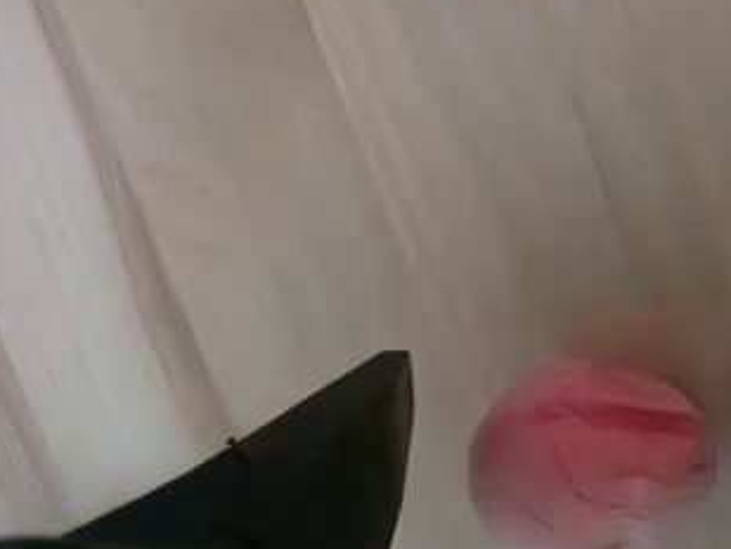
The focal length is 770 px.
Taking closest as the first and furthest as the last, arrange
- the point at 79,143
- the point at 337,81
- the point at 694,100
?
the point at 694,100 < the point at 337,81 < the point at 79,143

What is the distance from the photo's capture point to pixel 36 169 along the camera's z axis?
5.70 inches

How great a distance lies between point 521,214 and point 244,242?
0.046m

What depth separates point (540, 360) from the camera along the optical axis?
0.107m

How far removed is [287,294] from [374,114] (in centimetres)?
3.3

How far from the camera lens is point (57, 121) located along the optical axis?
0.460ft

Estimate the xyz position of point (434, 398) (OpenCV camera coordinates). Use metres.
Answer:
(0.011, 0.019, 0.117)

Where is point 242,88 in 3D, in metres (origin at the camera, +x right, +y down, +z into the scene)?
(-0.018, -0.028, 0.121)

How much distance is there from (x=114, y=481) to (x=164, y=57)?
0.257ft

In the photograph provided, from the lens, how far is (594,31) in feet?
0.307

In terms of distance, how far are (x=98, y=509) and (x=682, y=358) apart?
0.115 metres

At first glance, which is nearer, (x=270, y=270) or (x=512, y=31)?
(x=512, y=31)

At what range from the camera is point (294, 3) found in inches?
4.47

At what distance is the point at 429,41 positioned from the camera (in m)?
0.105

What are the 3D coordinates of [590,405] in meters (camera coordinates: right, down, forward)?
(0.027, 0.016, 0.089)

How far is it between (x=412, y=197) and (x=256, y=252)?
2.9 centimetres

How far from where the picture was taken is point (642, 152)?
9.4 centimetres

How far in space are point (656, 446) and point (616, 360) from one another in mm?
18

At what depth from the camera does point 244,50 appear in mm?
119

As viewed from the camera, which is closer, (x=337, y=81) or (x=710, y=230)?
(x=710, y=230)

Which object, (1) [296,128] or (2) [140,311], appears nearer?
(1) [296,128]

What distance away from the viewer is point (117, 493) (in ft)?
0.507

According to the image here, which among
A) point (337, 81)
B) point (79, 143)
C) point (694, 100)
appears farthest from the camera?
point (79, 143)
